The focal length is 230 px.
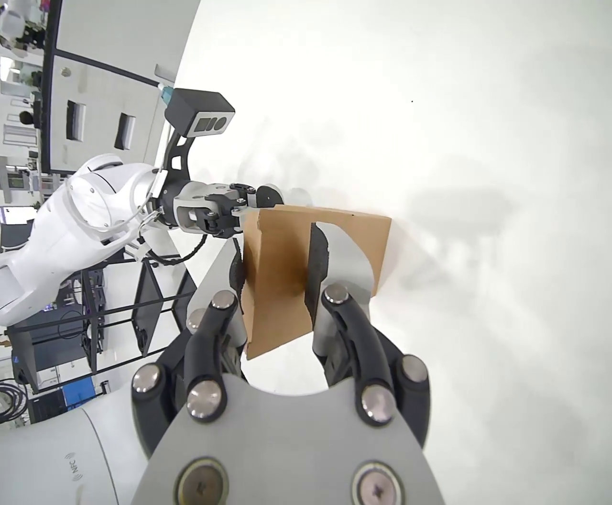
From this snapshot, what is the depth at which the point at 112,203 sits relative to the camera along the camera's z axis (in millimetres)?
259

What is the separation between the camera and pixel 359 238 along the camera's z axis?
0.186m

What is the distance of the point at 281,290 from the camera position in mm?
128

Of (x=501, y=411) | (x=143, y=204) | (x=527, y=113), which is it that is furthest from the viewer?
(x=143, y=204)

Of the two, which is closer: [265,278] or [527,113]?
[265,278]

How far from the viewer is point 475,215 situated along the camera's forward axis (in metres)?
0.176

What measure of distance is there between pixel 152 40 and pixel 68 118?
1.039ft

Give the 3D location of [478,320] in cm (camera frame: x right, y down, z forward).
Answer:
(14.7, 6.5, 17.9)

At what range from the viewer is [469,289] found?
18.2 centimetres

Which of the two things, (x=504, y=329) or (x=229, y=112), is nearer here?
(x=504, y=329)

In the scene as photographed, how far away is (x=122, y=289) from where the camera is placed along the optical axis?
2679 millimetres

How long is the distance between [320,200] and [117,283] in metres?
3.437

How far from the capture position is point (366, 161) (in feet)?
0.761

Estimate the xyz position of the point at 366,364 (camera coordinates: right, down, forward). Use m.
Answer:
(0.019, 0.035, 0.064)

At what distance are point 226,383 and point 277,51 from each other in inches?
14.68

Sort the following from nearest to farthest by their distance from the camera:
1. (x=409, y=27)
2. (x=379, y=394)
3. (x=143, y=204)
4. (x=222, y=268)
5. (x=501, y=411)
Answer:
(x=379, y=394) < (x=222, y=268) < (x=501, y=411) < (x=409, y=27) < (x=143, y=204)

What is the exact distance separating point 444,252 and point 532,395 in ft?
0.419

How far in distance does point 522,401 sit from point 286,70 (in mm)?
417

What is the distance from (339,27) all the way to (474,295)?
299 mm

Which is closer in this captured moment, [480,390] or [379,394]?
[379,394]

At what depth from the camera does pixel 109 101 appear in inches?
24.27

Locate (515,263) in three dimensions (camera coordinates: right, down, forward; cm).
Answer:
(16.3, 1.7, 16.2)

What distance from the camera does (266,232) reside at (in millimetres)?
117
